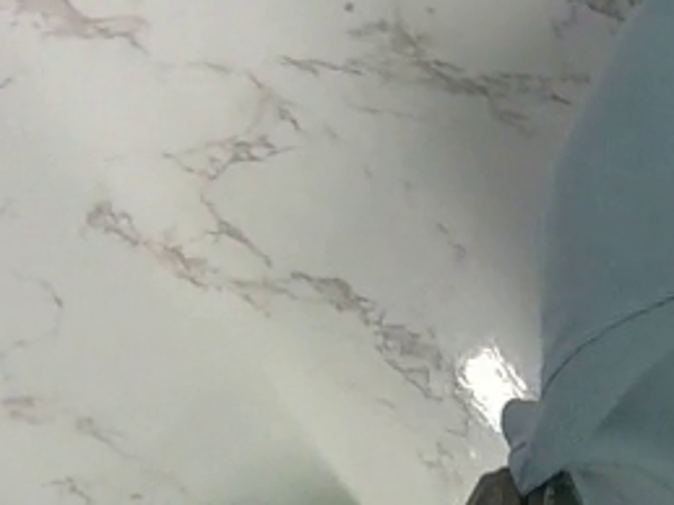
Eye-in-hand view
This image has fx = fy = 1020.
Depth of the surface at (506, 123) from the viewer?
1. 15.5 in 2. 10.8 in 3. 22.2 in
1

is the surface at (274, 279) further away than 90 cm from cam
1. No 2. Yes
1

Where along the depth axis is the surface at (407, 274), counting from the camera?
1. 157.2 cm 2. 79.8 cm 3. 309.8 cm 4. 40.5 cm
4

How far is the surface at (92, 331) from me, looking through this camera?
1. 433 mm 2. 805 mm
1

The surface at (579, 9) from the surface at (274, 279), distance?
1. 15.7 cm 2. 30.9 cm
1

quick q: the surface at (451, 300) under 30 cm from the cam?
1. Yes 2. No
2

